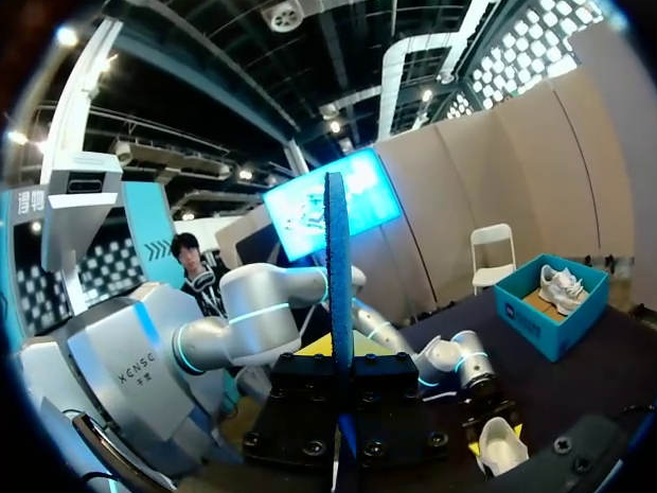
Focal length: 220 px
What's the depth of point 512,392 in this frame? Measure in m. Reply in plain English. Point 512,392 lies at roughly 0.33 m from the camera.
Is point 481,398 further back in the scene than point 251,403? No
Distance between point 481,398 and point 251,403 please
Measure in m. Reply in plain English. Point 481,398 and point 251,403 are 2.40 m apart.
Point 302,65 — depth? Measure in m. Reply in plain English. Point 302,65 appears at a camera distance of 3.33 m.
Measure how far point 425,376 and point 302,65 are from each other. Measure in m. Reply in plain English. The distance of point 425,376 from point 302,65 is about 4.93 m.
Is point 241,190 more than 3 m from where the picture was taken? Yes
